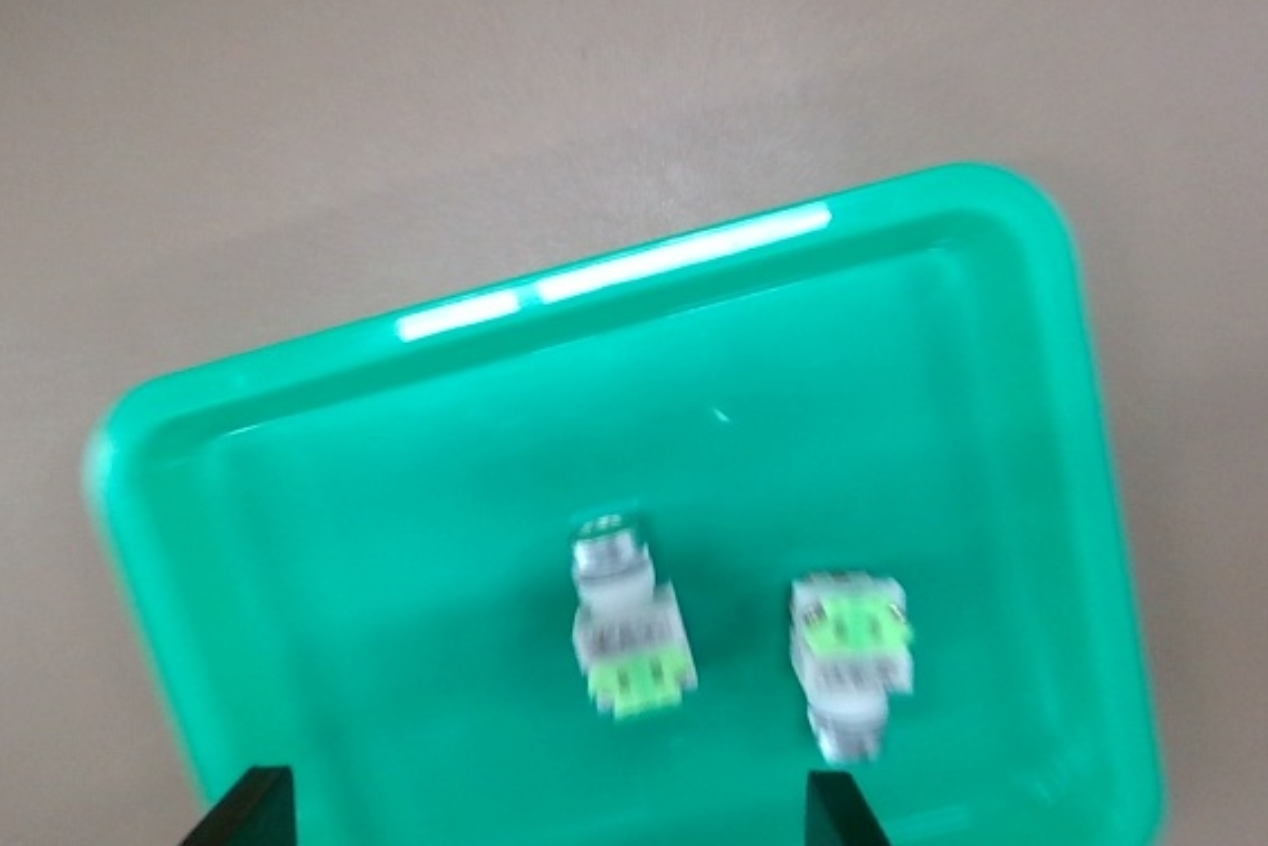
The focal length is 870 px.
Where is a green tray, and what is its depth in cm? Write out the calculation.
Position in the image: (841, 379)
Opposite edges: (187, 745), (1114, 505)
Size in pixels = √((1114 − 187)² + (745 − 505)²) = 958 px
True size ≈ 32.6 cm
Distance from the camera = focal length × true size ÷ size in pixels = 870 × 32.6 ÷ 958 = 29.6 cm
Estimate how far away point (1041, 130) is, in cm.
29.2
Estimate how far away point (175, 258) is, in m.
0.30
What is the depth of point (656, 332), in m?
0.30
